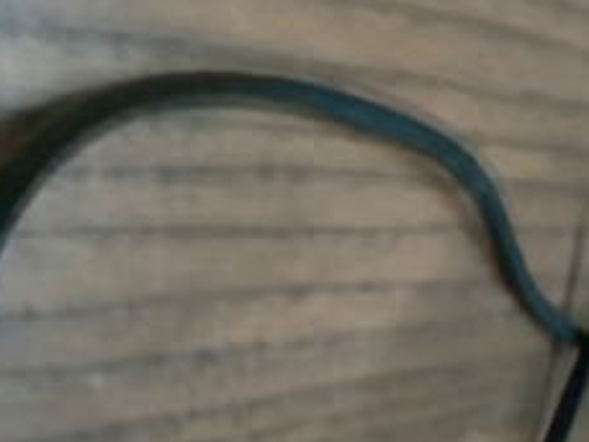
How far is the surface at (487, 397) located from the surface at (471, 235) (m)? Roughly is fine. About 0.03 meters
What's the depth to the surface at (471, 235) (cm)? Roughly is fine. About 16 centimeters
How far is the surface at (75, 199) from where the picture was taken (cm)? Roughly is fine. About 10 centimeters
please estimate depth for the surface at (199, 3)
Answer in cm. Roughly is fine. About 11 centimeters
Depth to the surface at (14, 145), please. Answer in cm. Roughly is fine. About 10 centimeters
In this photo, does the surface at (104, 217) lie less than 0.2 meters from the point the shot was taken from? Yes
